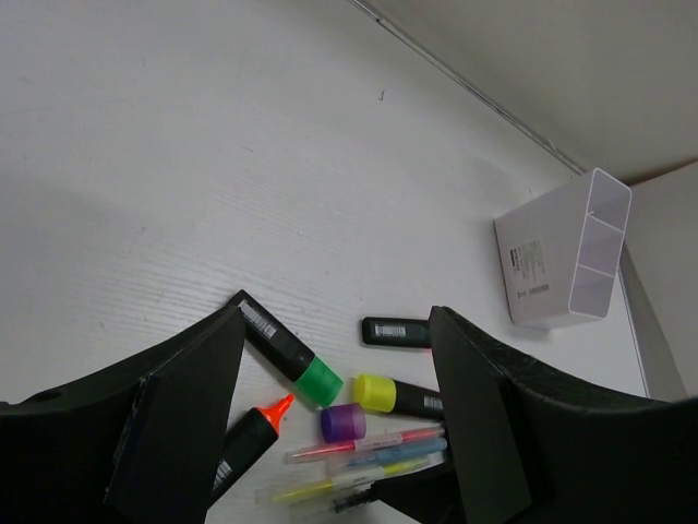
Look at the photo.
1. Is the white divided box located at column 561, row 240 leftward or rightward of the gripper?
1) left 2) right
2
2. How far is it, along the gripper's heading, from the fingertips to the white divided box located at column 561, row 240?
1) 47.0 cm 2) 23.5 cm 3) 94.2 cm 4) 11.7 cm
2
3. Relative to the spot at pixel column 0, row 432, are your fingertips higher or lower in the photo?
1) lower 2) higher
2
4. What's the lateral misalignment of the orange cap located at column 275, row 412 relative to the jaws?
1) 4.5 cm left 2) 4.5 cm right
1
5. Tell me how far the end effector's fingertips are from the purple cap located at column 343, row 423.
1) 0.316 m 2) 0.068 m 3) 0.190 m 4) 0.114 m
3
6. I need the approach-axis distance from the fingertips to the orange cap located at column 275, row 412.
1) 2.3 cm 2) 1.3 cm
1
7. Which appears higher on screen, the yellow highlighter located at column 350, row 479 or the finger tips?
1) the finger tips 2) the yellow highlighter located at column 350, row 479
1
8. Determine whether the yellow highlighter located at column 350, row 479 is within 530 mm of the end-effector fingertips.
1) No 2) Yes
2
